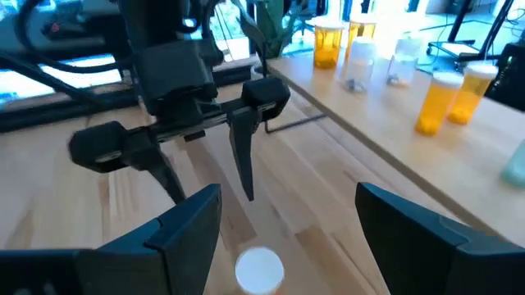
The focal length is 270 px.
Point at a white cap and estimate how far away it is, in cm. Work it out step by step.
Pixel: (260, 270)
Edges: (235, 270), (284, 270)
Apparent span = 284 - 235 = 49 px
Real span ~ 4.6 cm
Distance from the camera = focal length * real span / apparent span = 270 * 4.6 / 49 = 25.3 cm
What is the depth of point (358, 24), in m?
0.41
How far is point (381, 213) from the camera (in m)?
0.09
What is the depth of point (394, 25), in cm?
383.8
